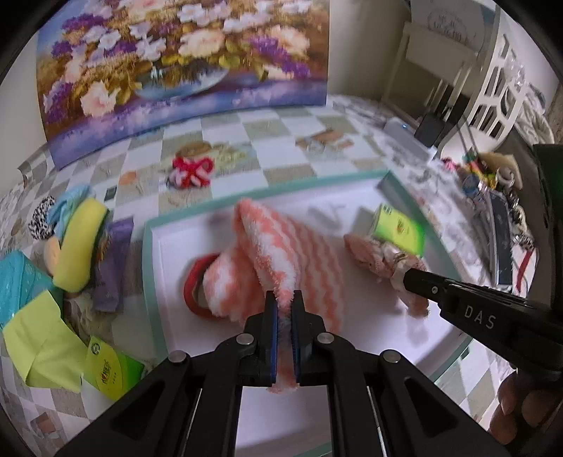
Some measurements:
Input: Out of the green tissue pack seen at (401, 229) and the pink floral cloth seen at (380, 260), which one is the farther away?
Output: The green tissue pack.
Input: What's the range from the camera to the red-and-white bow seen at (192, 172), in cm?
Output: 22.2 centimeters.
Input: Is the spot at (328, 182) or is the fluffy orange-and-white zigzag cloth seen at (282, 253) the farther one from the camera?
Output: The spot at (328, 182).
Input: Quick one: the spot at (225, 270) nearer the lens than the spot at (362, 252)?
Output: Yep.
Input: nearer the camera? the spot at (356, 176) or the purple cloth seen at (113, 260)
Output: The purple cloth seen at (113, 260).
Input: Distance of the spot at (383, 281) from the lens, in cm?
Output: 19.8 centimeters.
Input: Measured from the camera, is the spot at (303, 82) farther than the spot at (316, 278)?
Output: Yep.
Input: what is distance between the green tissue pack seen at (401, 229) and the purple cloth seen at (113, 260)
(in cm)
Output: 28.5 centimeters.
